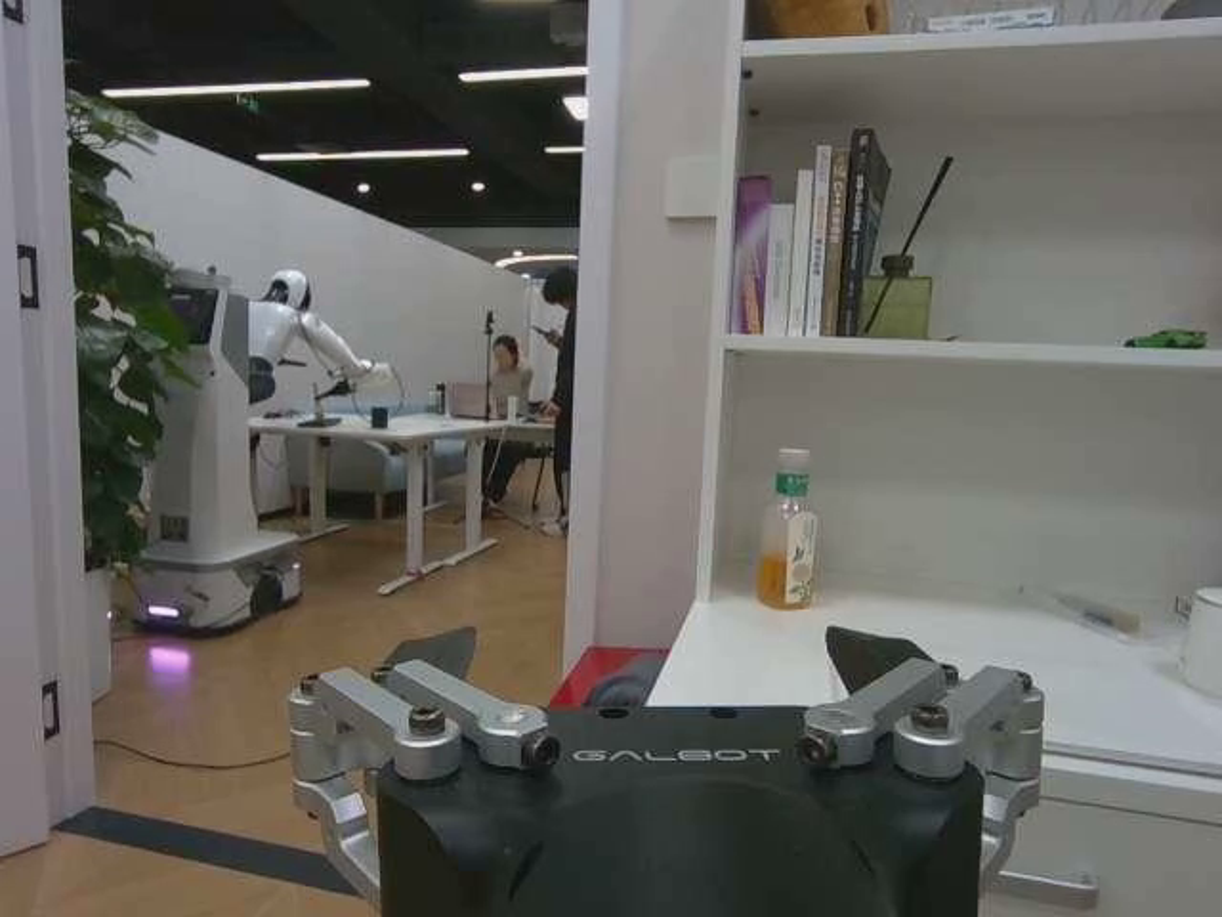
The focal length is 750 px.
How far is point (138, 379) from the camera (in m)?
2.33
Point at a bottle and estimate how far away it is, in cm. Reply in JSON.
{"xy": [787, 539], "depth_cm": 94.6}
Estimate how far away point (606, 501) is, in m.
1.26
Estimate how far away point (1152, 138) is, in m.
1.01
